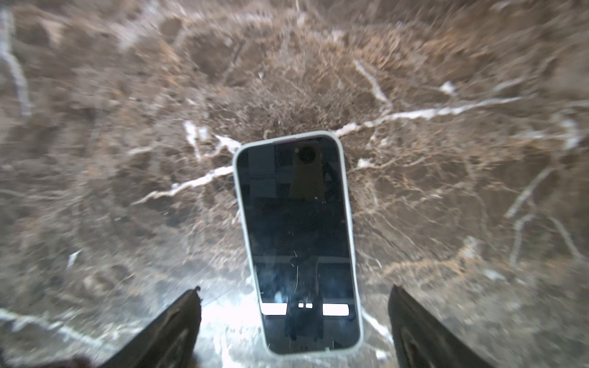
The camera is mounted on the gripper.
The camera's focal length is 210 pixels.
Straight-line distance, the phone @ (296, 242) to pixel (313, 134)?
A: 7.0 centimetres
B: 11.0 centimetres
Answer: A: 7.0 centimetres
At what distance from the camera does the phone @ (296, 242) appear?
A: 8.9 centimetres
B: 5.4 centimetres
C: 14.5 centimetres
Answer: C: 14.5 centimetres
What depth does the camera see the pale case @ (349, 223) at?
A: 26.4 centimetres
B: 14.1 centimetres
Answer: B: 14.1 centimetres
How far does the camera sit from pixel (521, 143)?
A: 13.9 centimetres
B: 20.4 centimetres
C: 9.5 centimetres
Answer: A: 13.9 centimetres
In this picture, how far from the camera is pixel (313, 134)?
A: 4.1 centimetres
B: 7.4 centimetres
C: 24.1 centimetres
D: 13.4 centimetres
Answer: D: 13.4 centimetres
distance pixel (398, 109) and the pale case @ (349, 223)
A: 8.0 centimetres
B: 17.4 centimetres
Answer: A: 8.0 centimetres
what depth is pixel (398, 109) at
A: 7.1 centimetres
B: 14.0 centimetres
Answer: B: 14.0 centimetres
